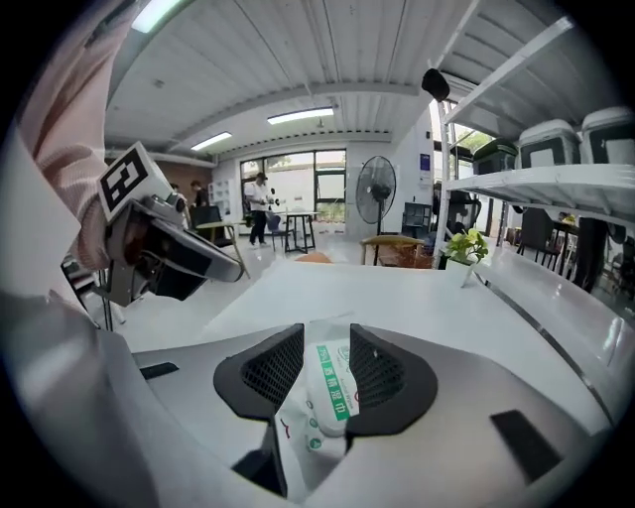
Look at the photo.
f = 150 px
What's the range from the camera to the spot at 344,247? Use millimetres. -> Maybe 3119 millimetres.
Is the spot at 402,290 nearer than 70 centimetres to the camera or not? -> Yes
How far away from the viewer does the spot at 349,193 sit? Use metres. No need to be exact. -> Its depth is about 3.62 metres.
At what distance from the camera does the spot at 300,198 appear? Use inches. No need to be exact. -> Looks like 169 inches.
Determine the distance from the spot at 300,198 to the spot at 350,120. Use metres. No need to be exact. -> I get 2.48 metres.
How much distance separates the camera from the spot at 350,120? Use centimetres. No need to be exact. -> Roughly 271 centimetres.
